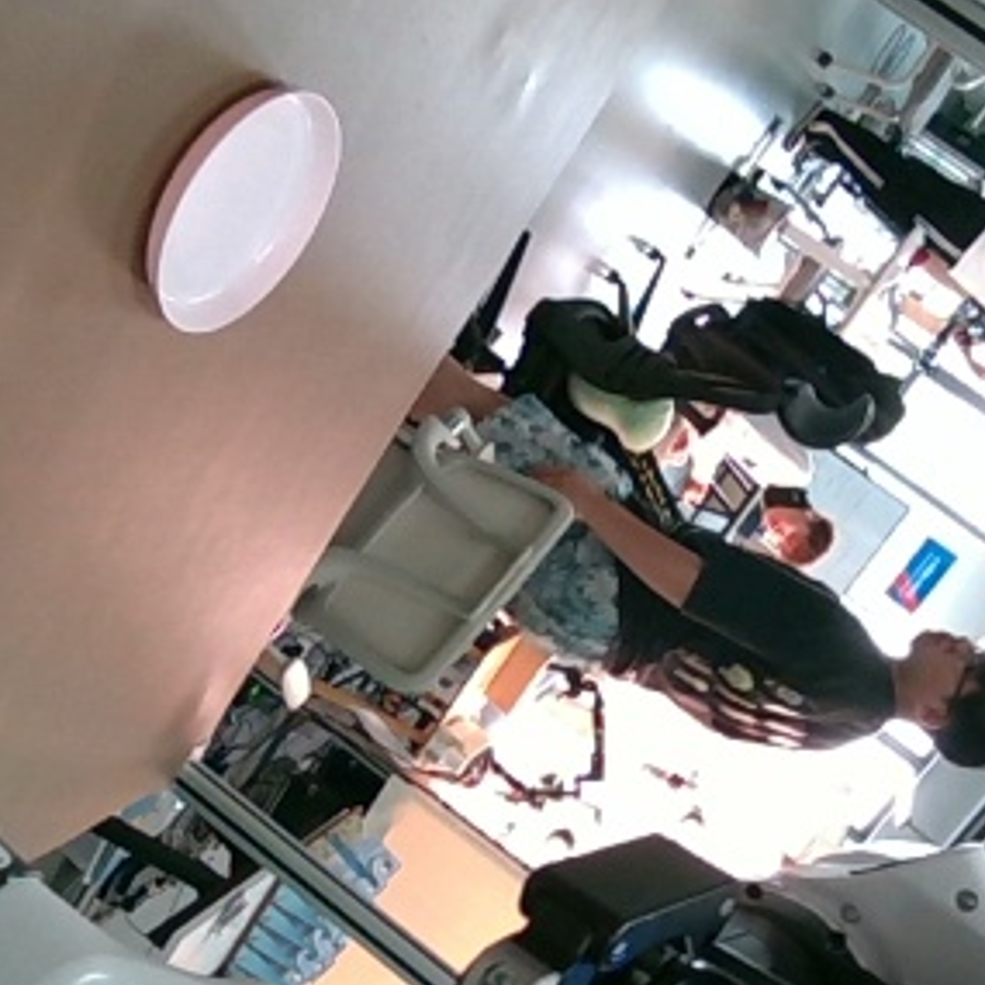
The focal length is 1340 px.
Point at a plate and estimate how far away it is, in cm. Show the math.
Pixel: (254, 184)
Edges: (181, 328), (300, 90)
Apparent size = √((300 − 181)² + (328 − 90)²) = 266 px
Actual size ≈ 18.6 cm
Depth = focal length × actual size / apparent size = 1340 × 18.6 / 266 = 93.7 cm
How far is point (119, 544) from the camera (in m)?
1.136
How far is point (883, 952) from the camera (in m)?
0.363
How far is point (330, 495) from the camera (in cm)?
151.9
